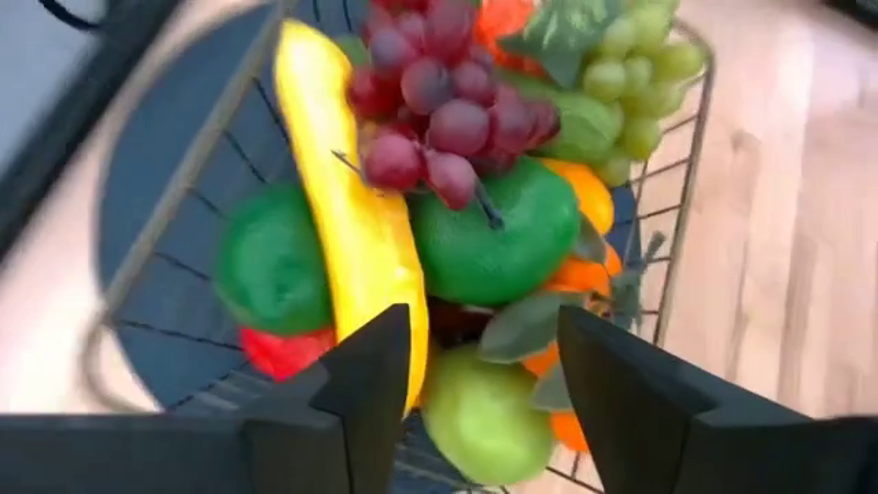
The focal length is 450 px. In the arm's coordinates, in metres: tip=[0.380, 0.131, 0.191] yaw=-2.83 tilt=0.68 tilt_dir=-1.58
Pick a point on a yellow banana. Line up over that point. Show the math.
Yellow banana: pixel (343, 206)
Where the gripper would land: (424, 350)
Error right in the picture ≈ -0.035 m
Error up in the picture ≈ 0.049 m
Picture right, in the arm's axes = (cos(yaw), sin(yaw)) = (cos(-2.83), sin(-2.83)) = (-0.952, -0.307)
Picture up, in the arm's axes = (-sin(yaw), cos(yaw)) = (0.307, -0.952)
Move = error right × picture right + error up × picture up = -0.035 × (-0.952, -0.307) + 0.049 × (0.307, -0.952) = (0.048, -0.036) m
Goal = tip + move = (0.380, 0.131) + (0.048, -0.036) = (0.428, 0.095) m
Distance to move = √(0.048² + (-0.036)²) = 0.060 m
Lined up already (within 0.02 m)? 0.060 ≥ 0.02, so no
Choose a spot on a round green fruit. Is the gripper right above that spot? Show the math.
Round green fruit: pixel (268, 261)
Where the gripper would land: (424, 350)
Error right in the picture ≈ -0.062 m
Error up in the picture ≈ 0.034 m
Picture right, in the arm's axes = (cos(yaw), sin(yaw)) = (cos(-2.83), sin(-2.83)) = (-0.952, -0.307)
Picture up, in the arm's axes = (-sin(yaw), cos(yaw)) = (0.307, -0.952)
Move = error right × picture right + error up × picture up = -0.062 × (-0.952, -0.307) + 0.034 × (0.307, -0.952) = (0.069, -0.013) m
Goal = tip + move = (0.380, 0.131) + (0.069, -0.013) = (0.449, 0.118) m
Distance to move = √(0.069² + (-0.013)²) = 0.070 m
Lined up (within 0.02 m)? 0.070 ≥ 0.02, so no
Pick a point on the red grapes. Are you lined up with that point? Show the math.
Red grapes: pixel (439, 109)
Where the gripper would land: (424, 350)
Error right in the picture ≈ -0.006 m, ignoring height (the point only appears right of the landing spot because of the viewpoint)
Error up in the picture ≈ 0.071 m
Picture right, in the arm's axes = (cos(yaw), sin(yaw)) = (cos(-2.83), sin(-2.83)) = (-0.952, -0.307)
Picture up, in the arm's axes = (-sin(yaw), cos(yaw)) = (0.307, -0.952)
Move = error right × picture right + error up × picture up = -0.006 × (-0.952, -0.307) + 0.071 × (0.307, -0.952) = (0.028, -0.066) m
Goal = tip + move = (0.380, 0.131) + (0.028, -0.066) = (0.408, 0.065) m
Distance to move = √(0.028² + (-0.066)²) = 0.072 m
Lined up (within 0.02 m)? 0.072 ≥ 0.02, so no
